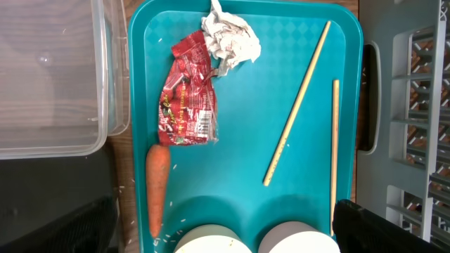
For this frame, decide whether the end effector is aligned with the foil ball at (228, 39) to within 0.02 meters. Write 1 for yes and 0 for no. 0
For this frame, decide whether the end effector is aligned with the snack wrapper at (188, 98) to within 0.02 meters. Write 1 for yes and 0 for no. 0
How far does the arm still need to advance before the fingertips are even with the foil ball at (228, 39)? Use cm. Approximately 19.4 centimeters.
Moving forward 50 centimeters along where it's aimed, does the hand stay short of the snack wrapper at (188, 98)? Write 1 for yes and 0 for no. 0
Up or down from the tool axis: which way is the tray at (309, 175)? Shift down.
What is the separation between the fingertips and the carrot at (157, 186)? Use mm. I'd put it at 214 millimeters.
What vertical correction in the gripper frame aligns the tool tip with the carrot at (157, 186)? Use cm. It's 12.1 centimeters down in the gripper's frame.
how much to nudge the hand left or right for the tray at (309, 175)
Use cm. For the tray at (309, 175): 12.4 centimeters right.
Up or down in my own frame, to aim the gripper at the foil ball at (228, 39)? It's up.
